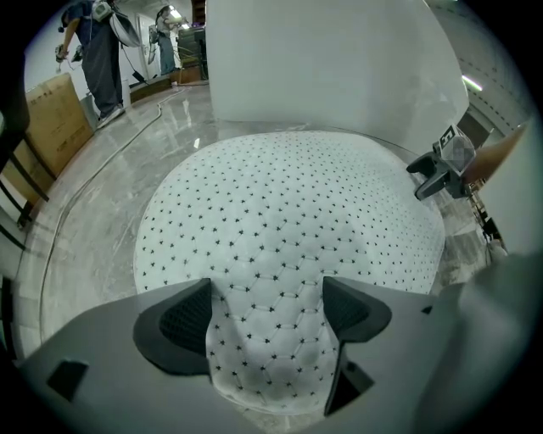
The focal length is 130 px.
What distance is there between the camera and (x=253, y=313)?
3.42 inches

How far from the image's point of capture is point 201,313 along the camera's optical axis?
0.213 ft

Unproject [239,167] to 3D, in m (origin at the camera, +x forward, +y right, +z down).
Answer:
(0.171, -0.042, -0.071)

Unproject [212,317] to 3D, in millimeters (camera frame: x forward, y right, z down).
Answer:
(81, -45, 79)

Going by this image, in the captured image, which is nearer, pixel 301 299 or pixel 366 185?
pixel 301 299

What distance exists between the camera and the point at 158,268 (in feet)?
0.306

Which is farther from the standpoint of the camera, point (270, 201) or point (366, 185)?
point (366, 185)

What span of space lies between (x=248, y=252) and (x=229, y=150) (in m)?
0.170

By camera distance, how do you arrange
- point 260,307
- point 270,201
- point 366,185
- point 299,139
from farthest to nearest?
1. point 299,139
2. point 366,185
3. point 270,201
4. point 260,307

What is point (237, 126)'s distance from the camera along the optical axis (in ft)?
0.832

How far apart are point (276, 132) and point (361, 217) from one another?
23.5cm

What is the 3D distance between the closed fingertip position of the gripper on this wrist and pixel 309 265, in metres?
0.030

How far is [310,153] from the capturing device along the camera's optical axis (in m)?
0.212

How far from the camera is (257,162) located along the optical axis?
18.0 centimetres

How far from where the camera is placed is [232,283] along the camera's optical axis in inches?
3.82

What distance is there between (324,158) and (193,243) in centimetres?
24.0

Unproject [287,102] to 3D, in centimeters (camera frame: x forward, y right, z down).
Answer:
(24.6, 4.3, -28.0)

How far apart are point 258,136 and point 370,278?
0.282m

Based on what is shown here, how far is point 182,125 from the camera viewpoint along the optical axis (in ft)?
0.844

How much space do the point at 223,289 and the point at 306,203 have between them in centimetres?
12.6

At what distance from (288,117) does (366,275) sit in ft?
1.212

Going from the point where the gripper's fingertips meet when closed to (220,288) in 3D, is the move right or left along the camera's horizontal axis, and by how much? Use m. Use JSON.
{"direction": "left", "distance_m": 0.048}

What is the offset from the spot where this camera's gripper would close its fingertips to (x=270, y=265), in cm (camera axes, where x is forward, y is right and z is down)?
(-0.2, -0.7, -1.1)

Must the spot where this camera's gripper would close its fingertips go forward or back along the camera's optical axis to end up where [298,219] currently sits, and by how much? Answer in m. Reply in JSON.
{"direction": "forward", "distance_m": 0.026}

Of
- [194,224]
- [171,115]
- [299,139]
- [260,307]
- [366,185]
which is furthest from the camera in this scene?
[171,115]

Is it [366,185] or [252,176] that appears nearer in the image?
[252,176]

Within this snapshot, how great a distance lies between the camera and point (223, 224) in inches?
4.89
